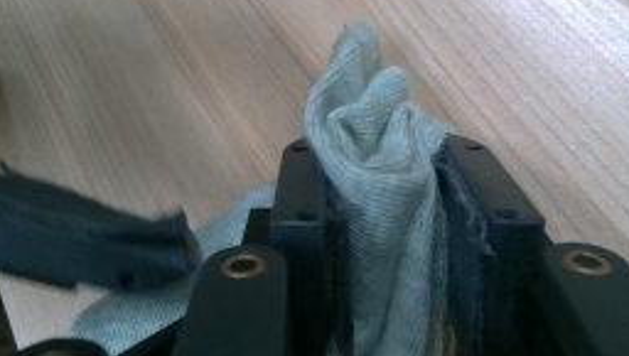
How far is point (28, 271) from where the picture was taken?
0.089m

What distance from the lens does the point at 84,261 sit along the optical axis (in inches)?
3.54

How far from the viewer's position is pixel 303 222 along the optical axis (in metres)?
0.071

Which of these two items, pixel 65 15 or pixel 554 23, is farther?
pixel 65 15

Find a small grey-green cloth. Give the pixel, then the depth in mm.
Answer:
[374, 128], 92 mm

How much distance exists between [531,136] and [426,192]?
1.58 inches

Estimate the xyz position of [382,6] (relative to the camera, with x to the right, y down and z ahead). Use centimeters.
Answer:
(1.7, -4.4, 13.4)

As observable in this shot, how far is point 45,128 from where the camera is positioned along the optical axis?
0.171 meters

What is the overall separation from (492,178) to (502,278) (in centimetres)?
1.6

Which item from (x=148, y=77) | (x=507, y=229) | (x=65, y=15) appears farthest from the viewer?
(x=65, y=15)

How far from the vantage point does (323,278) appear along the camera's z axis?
7.1cm

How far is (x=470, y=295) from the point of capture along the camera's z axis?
7.1cm

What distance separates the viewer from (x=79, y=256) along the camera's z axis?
89mm

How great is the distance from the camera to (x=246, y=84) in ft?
0.474

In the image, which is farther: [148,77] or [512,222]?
[148,77]

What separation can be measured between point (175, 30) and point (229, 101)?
0.034m

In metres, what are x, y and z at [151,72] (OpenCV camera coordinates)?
(-0.049, -0.032, 0.159)

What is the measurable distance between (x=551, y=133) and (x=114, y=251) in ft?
0.288
